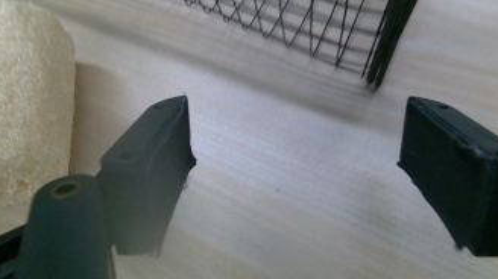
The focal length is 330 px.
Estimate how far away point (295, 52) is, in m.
0.17
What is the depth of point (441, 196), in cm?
8.4
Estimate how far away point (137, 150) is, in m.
0.07
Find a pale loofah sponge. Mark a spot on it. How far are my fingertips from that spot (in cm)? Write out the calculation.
Where the fingertips would meet: pixel (292, 116), depth ~ 11.2 cm
Pale loofah sponge: pixel (8, 43), depth ~ 12.8 cm
Forward = object depth - fingertip depth = 12.8 - 11.2 = 1.6 cm
Right of the fingertips ~ -11.0 cm
Down from the fingertips ~ -2.8 cm
Distance = sqrt(forward**2 + right**2 + down**2) = sqrt(1.6**2 + (-11.0)**2 + (-2.8)**2) = 11.5 cm
